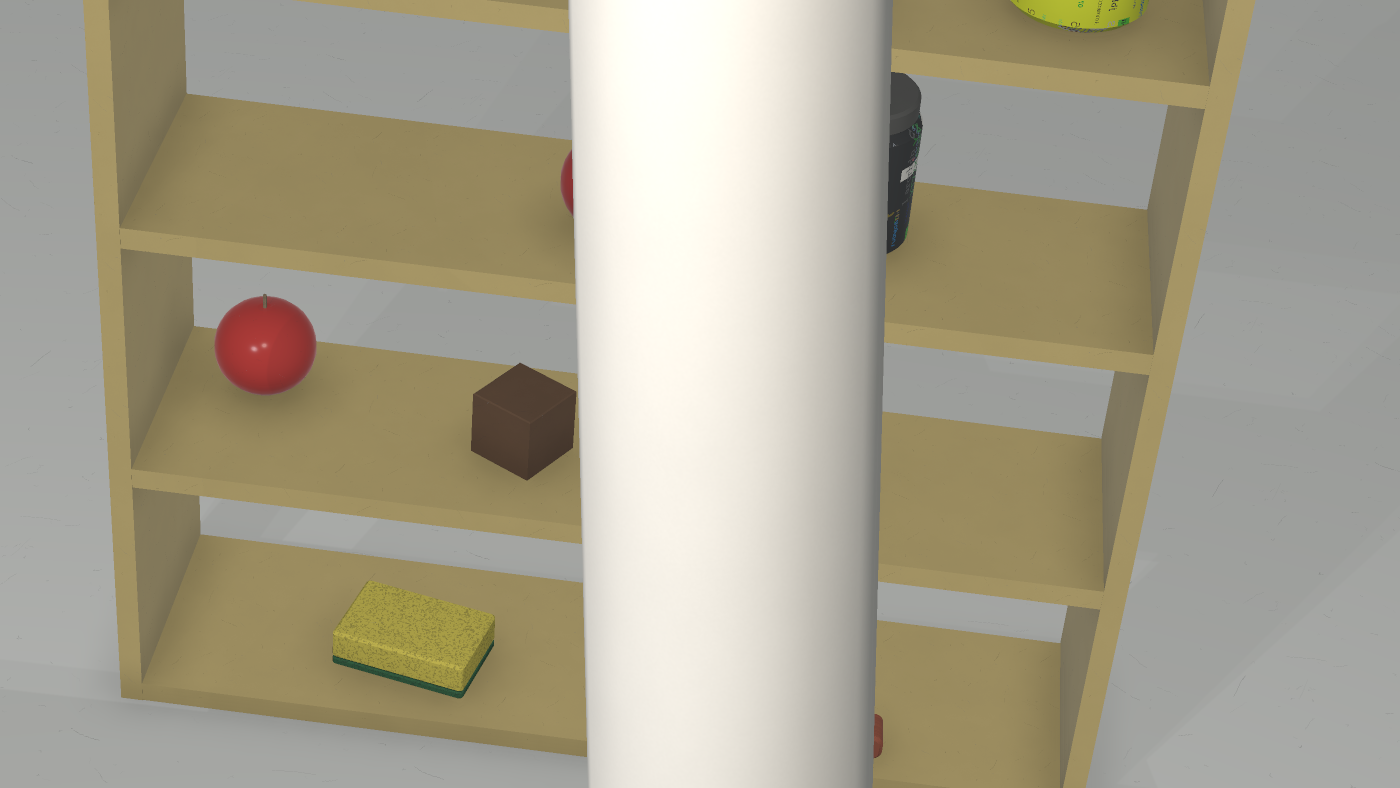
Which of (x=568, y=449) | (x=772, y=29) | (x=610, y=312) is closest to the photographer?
(x=772, y=29)

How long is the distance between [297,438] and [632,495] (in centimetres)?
136.7

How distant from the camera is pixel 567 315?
243.7 centimetres

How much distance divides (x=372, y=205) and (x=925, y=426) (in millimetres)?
429

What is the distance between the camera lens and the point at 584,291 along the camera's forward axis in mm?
587

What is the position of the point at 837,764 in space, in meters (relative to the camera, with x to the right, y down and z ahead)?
(0.030, 0.081, 0.626)

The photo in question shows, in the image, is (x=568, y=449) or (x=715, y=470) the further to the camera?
(x=568, y=449)

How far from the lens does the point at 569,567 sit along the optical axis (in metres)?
2.169

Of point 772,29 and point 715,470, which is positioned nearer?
point 772,29

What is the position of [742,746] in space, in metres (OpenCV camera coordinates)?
(0.009, 0.075, 0.611)

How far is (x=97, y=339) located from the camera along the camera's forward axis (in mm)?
2357

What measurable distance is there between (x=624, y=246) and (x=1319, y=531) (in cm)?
178.5

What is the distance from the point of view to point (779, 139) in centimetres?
55.4

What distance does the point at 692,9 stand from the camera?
54.2cm

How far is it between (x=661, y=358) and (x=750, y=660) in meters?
0.071

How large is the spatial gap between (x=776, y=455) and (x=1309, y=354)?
1961mm

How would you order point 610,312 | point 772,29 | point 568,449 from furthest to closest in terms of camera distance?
point 568,449 → point 610,312 → point 772,29

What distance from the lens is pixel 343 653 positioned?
6.662 ft

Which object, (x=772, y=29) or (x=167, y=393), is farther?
(x=167, y=393)

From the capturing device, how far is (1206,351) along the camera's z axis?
2468mm

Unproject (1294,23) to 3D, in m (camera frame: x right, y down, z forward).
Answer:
(0.612, -0.381, 2.963)

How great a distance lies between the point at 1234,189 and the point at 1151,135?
11.1 cm

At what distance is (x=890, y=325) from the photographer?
1768 millimetres
